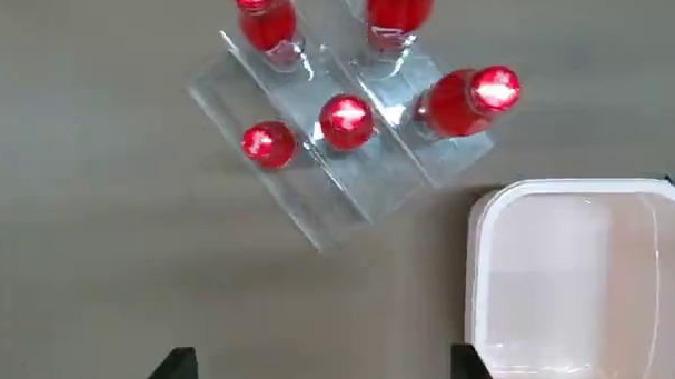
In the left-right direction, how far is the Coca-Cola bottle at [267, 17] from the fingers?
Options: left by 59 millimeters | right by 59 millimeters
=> left by 59 millimeters
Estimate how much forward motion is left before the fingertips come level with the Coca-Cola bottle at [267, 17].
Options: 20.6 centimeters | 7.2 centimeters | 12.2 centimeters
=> 20.6 centimeters
